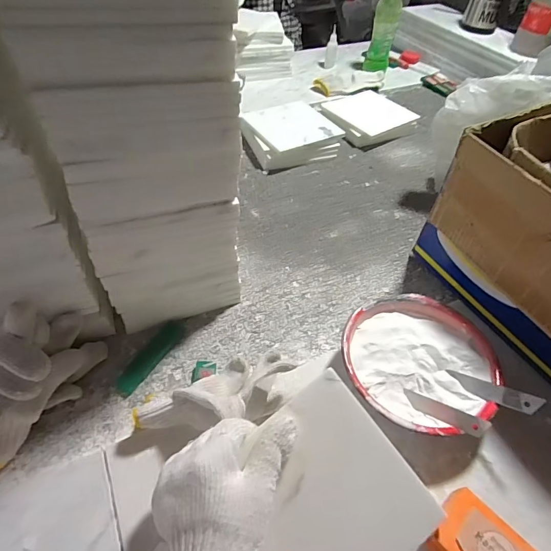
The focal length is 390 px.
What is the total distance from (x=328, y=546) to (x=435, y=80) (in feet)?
3.605

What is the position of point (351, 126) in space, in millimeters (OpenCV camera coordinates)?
(156, -306, 806)

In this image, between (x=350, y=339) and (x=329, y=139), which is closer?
(x=350, y=339)

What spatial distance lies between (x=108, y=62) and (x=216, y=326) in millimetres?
320

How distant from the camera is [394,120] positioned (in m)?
0.815

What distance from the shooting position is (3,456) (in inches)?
14.90

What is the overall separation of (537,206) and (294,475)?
0.350 metres

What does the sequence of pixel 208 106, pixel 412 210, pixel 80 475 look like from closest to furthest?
pixel 208 106 < pixel 80 475 < pixel 412 210

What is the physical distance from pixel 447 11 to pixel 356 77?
0.392 m

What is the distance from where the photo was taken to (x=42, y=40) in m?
0.269

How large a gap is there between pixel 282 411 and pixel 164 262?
0.706 feet

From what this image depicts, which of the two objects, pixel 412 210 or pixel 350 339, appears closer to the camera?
pixel 350 339

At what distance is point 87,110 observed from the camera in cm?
31.0

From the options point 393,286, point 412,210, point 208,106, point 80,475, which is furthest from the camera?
point 412,210

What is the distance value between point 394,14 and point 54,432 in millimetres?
1095

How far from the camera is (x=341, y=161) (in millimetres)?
782

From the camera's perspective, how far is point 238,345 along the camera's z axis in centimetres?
49.5

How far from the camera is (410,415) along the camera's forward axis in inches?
16.03

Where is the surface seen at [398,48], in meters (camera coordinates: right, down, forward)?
(0.367, -0.678, 1.174)

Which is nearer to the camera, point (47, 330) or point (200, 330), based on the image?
point (47, 330)

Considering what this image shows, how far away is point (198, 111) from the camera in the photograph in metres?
0.332

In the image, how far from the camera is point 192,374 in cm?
46.2

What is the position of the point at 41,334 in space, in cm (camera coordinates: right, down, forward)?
(-24.4, 6.1, 40.9)
